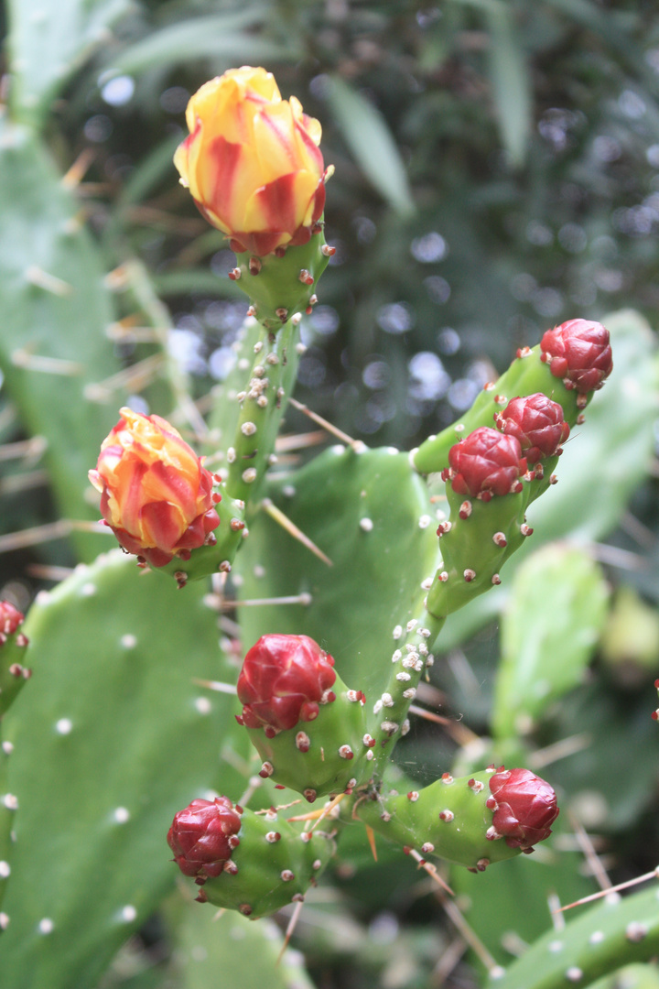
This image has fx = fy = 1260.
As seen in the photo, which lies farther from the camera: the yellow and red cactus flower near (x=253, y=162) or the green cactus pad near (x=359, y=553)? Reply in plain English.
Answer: The green cactus pad.
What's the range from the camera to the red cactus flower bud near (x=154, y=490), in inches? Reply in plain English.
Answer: Close to 9.9 inches.
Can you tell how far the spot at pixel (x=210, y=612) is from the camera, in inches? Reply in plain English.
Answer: It's 15.7 inches away.
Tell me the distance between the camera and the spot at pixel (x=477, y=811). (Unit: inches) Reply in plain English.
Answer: I'd estimate 10.4 inches.
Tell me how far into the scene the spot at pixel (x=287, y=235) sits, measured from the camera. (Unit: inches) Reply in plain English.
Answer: 10.4 inches.
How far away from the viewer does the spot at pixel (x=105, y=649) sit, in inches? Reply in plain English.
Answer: It's about 15.4 inches away.
